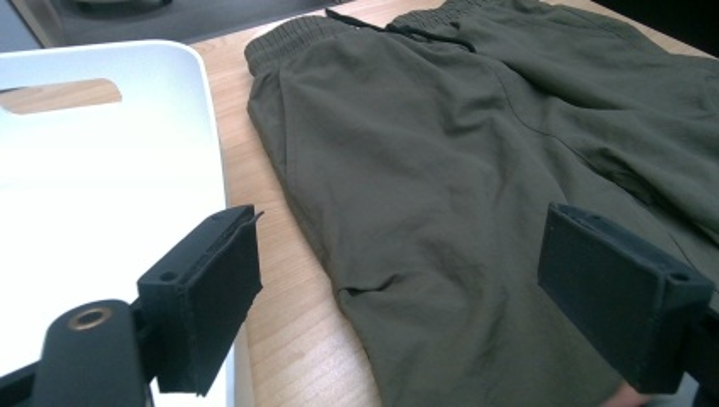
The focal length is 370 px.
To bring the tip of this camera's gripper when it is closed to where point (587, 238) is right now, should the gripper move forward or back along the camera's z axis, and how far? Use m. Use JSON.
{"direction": "back", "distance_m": 0.035}

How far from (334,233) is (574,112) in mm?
247

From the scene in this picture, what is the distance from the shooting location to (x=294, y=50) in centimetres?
36.1

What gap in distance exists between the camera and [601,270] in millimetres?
75

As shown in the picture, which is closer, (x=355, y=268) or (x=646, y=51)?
(x=355, y=268)

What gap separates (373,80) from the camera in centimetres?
33.9

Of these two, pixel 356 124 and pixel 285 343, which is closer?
pixel 285 343

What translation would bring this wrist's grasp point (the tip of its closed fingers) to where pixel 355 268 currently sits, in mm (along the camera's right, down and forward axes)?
(-13, 37, 137)

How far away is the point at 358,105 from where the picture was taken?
32.6cm

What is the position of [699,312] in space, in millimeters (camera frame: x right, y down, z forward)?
(56, 18, 61)

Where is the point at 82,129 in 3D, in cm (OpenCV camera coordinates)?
(-20.1, -5.3, 26.3)

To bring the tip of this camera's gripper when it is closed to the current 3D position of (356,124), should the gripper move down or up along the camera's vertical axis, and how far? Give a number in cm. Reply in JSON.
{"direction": "up", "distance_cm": 7.5}

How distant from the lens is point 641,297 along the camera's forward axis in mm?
65

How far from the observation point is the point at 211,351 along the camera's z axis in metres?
0.071

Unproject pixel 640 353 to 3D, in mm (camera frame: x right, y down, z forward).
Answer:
(50, 27, 66)

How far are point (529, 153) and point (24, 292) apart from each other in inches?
14.98

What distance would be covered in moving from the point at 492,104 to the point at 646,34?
0.298 metres

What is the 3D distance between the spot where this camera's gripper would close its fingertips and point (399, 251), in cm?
15.2

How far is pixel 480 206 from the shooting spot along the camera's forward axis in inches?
11.40

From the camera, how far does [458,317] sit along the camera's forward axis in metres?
0.234

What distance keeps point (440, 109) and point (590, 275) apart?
0.930 feet

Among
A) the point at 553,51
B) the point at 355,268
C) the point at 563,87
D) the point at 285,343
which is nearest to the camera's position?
the point at 285,343

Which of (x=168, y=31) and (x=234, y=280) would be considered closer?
(x=234, y=280)

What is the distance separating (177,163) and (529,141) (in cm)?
30.6

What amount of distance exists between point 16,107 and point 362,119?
1.048ft

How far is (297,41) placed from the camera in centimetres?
36.7

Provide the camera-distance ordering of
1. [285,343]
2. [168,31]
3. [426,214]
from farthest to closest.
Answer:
[168,31] > [426,214] > [285,343]
